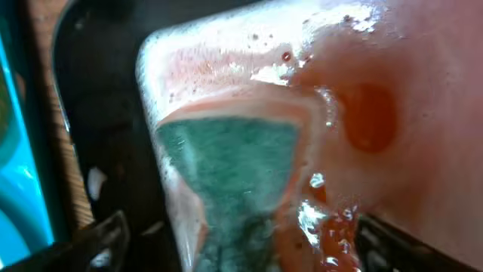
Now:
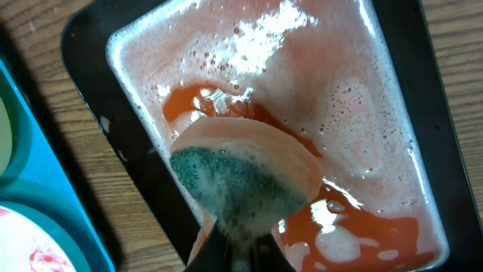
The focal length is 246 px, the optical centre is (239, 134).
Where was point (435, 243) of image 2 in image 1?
out of view
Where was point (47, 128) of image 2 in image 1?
[41, 126]
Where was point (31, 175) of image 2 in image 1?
[12, 174]
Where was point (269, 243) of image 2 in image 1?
on the gripper
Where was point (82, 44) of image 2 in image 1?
[96, 41]
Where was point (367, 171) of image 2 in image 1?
out of view
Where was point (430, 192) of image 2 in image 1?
out of view
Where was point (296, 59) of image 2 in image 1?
[477, 181]
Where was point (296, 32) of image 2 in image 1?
out of view
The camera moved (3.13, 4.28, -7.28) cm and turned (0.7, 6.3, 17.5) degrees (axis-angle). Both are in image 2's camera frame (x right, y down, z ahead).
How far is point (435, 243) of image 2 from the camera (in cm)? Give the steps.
In image 1: out of view, so can't triangulate
Estimated depth ≈ 17.9 cm
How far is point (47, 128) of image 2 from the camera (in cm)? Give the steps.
In image 1: (41, 126)
Lens distortion: small
Without the rotation = (41, 126) rotated by (-0.7, -6.3, -17.5) degrees = (0, 199)
Shift in y = 199 − 128 = 71 px
Pixels from centre = 199 − 134 = 65 px
Depth = (focal length × move down − pixels from centre × move ahead) ÷ shift = (246 × 4.28 − 65 × (-7.28)) ÷ 71 = (1052.88 − (-473.2)) ÷ 71 = 1526.08 ÷ 71 = 21.5 cm
